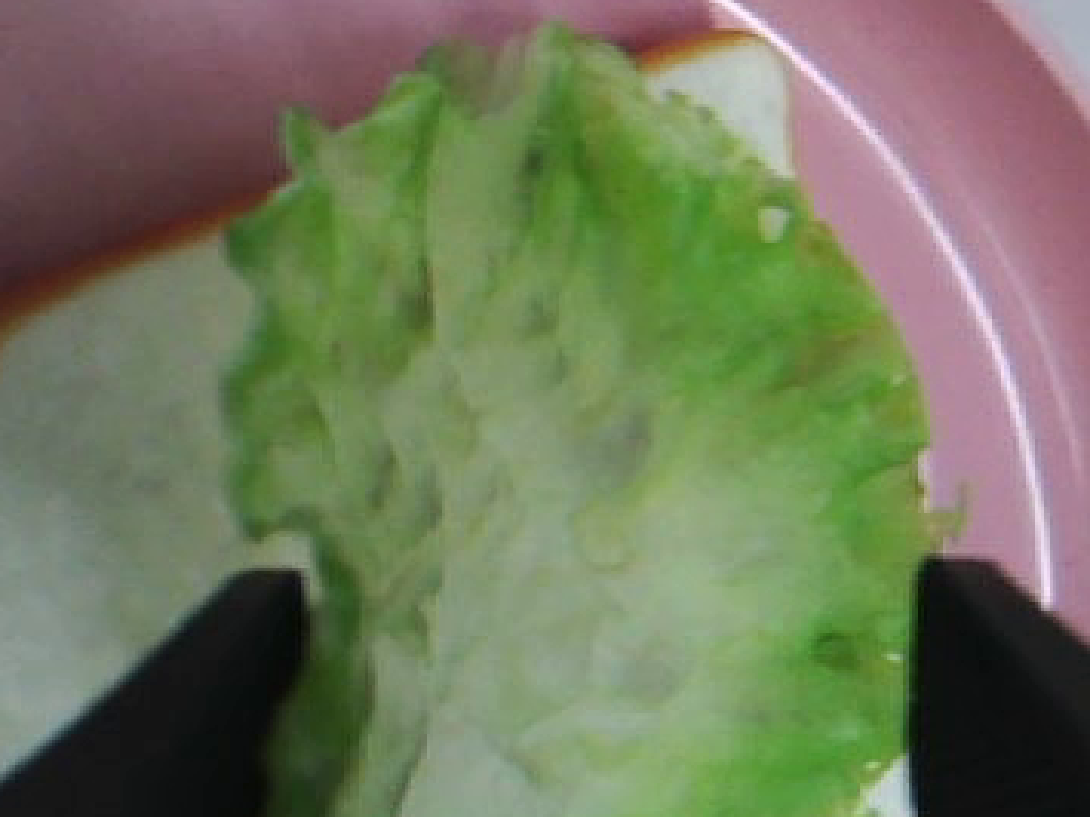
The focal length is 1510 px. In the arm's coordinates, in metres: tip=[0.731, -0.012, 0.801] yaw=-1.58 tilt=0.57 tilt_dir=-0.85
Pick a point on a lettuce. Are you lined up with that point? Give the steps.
Lettuce: at (581, 410)
Spot straight below the gripper: (362, 545)
Gap right in the image ≈ 0.016 m
Gap up in the image ≈ 0.018 m
Image right, in the arm's axes = (cos(yaw), sin(yaw)) = (cos(-1.58), sin(-1.58)) = (-0.009, -1.000)
Image up, in the arm's axes = (-sin(yaw), cos(yaw)) = (1.000, -0.009)
Move = gap right × image right + gap up × image up = 0.016 × (-0.009, -1.000) + 0.018 × (1.000, -0.009) = (0.018, -0.016) m
Target = tip + move = (0.731, -0.012) + (0.018, -0.016) = (0.749, -0.028) m
Length of the move = √(0.018² + (-0.016)²) = 0.024 m
Lined up (within 0.02 m)? 0.024 ≥ 0.02, so no
